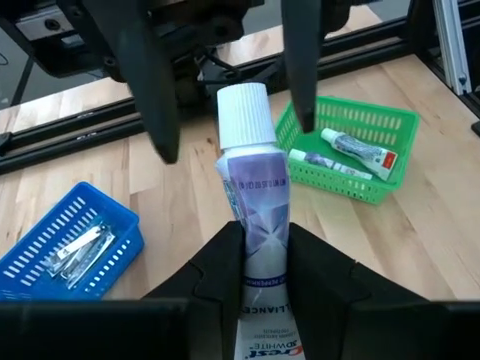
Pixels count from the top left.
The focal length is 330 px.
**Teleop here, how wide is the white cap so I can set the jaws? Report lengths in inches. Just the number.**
0.6

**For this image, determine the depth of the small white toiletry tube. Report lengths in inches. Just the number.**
3.5

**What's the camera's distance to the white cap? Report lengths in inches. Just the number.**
3.6

